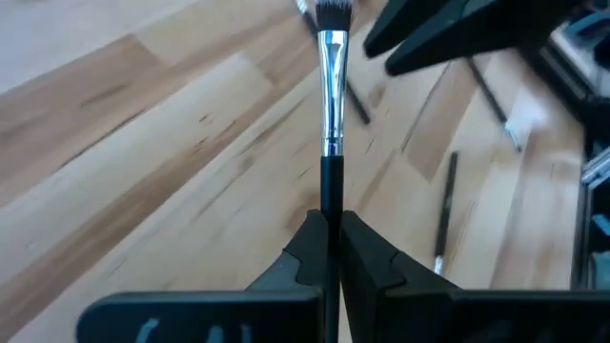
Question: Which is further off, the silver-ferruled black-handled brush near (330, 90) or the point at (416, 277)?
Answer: the silver-ferruled black-handled brush near (330, 90)

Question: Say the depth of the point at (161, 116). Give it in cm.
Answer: ~17.5cm

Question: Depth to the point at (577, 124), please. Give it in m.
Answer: ~0.435m

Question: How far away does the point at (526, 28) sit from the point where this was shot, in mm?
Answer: ~145mm

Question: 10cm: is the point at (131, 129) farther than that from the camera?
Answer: yep

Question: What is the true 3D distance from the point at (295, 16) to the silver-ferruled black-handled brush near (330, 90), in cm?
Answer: ~18.5cm

